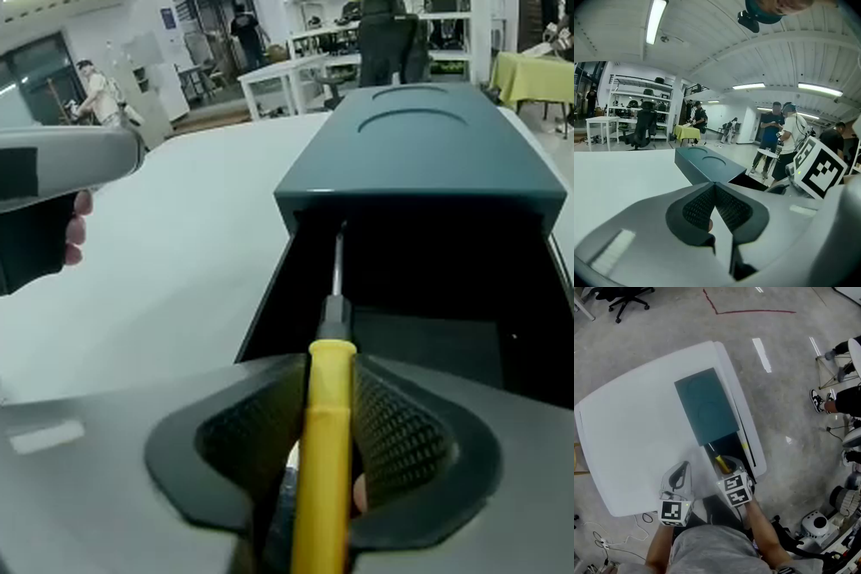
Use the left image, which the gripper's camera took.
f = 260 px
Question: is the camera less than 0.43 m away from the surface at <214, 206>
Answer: Yes

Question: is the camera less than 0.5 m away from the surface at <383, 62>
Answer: No

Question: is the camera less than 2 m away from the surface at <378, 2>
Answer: Yes

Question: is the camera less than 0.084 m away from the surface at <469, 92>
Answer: No

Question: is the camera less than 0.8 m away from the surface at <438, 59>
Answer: No

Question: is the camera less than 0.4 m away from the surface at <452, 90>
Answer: Yes

